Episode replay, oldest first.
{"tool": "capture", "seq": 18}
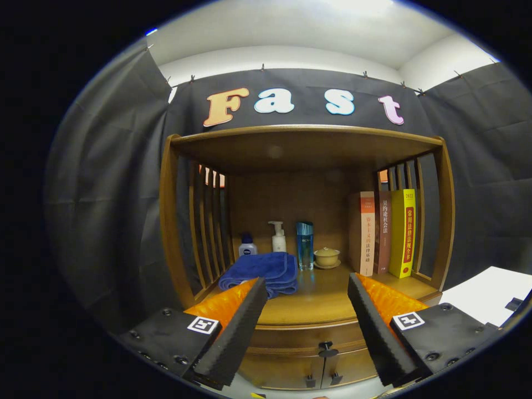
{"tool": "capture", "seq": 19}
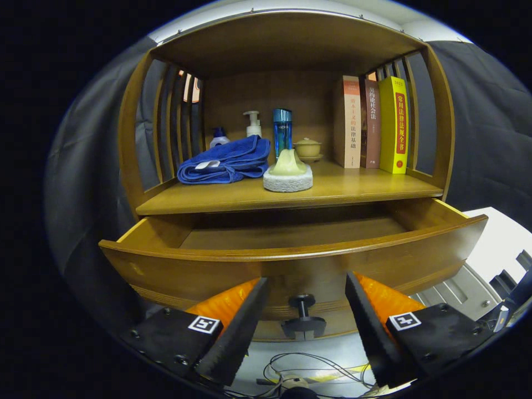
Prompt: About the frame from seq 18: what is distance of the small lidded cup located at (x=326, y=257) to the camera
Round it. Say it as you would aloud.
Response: Fifty centimetres

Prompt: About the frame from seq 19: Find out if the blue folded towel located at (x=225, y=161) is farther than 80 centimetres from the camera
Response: No

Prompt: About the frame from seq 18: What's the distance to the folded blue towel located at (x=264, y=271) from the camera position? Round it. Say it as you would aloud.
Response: Forty centimetres

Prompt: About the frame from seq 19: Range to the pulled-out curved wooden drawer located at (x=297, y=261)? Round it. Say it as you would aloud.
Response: Thirteen centimetres

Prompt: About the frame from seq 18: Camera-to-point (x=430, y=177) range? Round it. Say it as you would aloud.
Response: Sixty-eight centimetres

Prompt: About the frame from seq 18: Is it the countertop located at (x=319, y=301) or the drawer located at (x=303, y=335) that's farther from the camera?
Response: The countertop

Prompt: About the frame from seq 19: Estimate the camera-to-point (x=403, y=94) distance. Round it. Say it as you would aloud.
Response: Twenty-four centimetres

